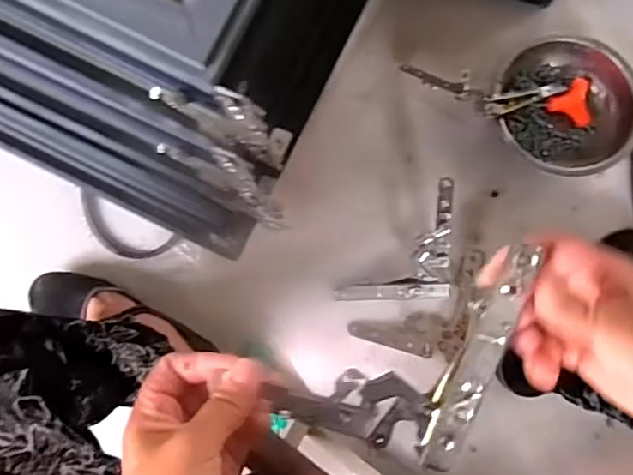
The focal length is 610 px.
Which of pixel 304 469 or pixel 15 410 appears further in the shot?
pixel 304 469

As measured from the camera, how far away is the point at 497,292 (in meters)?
0.343

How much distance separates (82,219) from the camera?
2.515ft

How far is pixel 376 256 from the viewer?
0.774 m

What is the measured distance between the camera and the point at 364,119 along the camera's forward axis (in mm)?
794

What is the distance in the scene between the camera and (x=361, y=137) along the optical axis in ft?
2.595

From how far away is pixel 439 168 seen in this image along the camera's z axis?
31.31 inches

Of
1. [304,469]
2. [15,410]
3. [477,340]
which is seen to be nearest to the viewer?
[477,340]

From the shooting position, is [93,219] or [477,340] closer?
[477,340]

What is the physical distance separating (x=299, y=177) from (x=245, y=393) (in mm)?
456

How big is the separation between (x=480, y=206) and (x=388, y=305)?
0.180 metres

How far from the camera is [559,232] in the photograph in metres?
0.808

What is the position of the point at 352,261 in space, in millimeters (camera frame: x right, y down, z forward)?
(46, 30, 772)

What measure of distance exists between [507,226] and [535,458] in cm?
30.1

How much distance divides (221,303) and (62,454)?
1.278 ft

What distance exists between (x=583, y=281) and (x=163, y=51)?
0.281m

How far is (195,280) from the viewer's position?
778 mm

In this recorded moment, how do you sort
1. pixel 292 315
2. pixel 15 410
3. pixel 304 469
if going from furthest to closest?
pixel 292 315 > pixel 304 469 > pixel 15 410

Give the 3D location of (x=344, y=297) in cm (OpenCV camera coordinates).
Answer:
(3.5, 7.5, 77.0)

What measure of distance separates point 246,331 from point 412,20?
46.6 centimetres

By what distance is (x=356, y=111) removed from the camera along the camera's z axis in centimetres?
79.2

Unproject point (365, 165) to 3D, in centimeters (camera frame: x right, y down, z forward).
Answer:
(6.4, -9.4, 78.9)

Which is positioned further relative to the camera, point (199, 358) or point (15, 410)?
point (15, 410)
